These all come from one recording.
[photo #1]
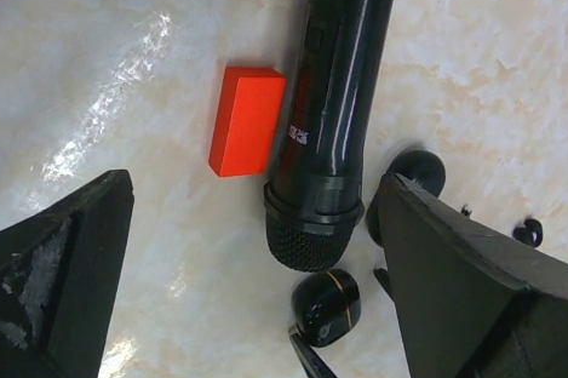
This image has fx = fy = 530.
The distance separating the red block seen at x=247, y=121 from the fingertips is 0.089 m.
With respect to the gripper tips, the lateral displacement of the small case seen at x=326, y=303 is 0.046 m to the right.
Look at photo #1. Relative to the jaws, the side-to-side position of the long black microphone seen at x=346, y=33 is 0.040 m to the right.
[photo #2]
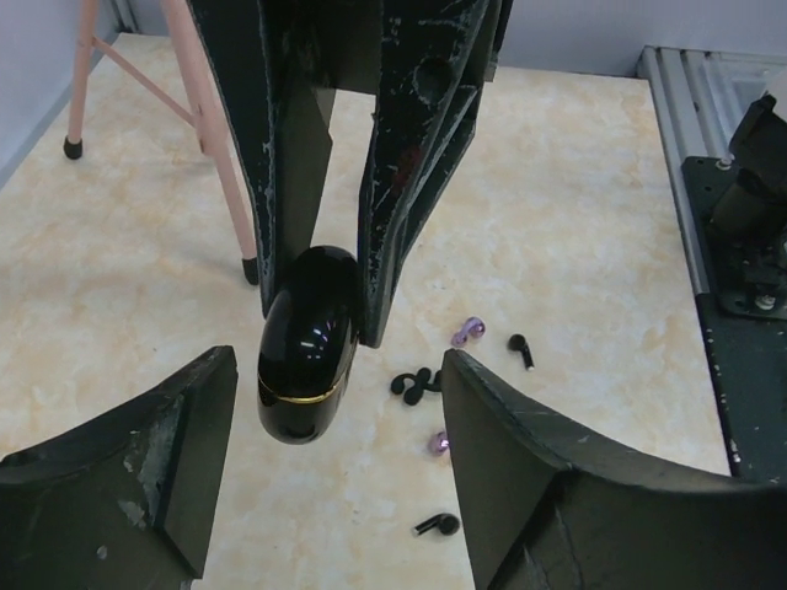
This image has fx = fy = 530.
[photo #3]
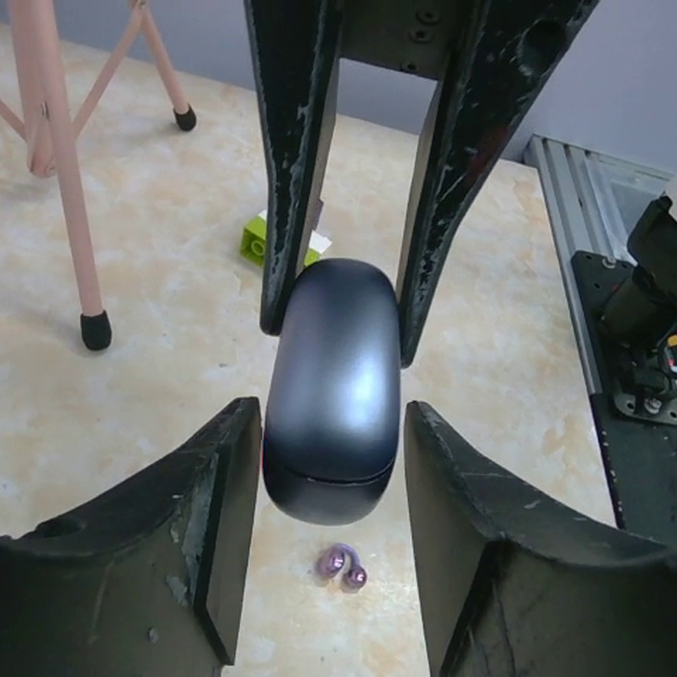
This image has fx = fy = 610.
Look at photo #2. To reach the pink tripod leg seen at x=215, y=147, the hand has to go left.
